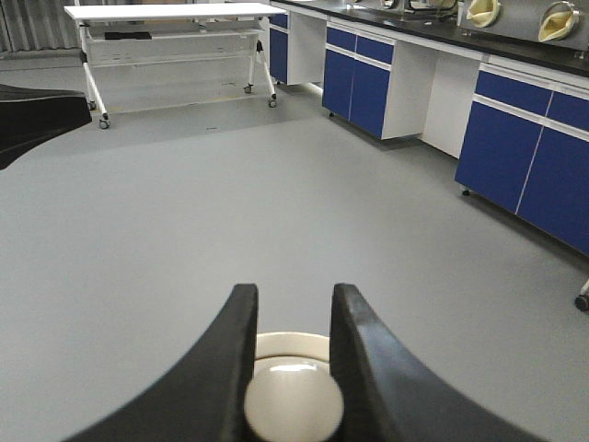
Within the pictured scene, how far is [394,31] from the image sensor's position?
2.573 meters

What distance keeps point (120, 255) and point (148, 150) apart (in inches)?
45.43

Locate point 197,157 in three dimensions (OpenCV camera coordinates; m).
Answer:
(-0.589, -0.282, 2.756)

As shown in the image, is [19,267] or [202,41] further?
[202,41]

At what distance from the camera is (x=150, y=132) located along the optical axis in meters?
3.142

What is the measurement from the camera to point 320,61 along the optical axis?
397.6 centimetres

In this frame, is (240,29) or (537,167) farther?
(240,29)

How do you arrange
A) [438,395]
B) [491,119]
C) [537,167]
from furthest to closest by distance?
[491,119], [537,167], [438,395]

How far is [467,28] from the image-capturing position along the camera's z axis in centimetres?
238.3

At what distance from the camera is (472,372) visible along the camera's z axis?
1380 millimetres

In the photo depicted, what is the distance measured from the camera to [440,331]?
5.002ft

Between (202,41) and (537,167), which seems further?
(202,41)

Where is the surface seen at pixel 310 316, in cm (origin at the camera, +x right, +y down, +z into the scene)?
(5.6, 38.5, 155.3)

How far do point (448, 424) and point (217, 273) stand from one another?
1739mm

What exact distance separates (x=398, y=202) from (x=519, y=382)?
1.127 metres

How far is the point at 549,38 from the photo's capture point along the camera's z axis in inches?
75.15

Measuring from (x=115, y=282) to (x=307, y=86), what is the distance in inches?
123.15

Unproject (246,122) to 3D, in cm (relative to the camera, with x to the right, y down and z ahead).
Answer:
(-35.8, -61.4, 337.5)

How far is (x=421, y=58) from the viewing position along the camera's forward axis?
106.06 inches

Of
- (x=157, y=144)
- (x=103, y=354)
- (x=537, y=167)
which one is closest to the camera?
(x=103, y=354)

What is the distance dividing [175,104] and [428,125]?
1.968 m

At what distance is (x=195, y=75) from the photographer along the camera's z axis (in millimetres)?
3790

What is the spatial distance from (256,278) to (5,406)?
858 mm
